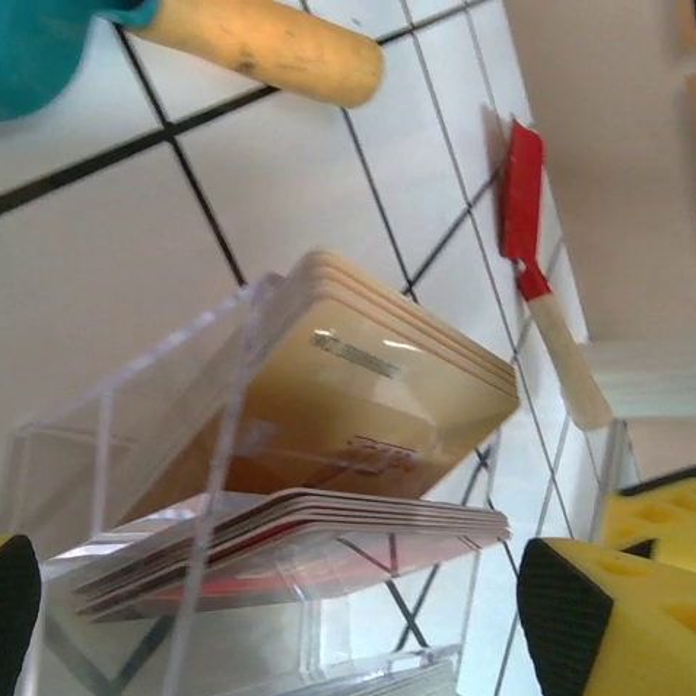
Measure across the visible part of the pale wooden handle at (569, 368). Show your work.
True size ≈ 8.8 cm
Opposite edges: (535, 300), (598, 427)
Apparent size = √((598 - 535)² + (427 - 300)²) = 142 px
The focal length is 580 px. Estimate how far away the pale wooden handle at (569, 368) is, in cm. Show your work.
Depth = focal length × true size / apparent size = 580 × 8.8 / 142 = 35.9 cm
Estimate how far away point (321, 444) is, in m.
0.110
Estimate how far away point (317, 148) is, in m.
0.215
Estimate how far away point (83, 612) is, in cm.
12.5
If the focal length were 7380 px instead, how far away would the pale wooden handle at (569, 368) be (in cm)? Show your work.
Depth = focal length × true size / apparent size = 7380 × 8.8 / 142 = 457.4 cm
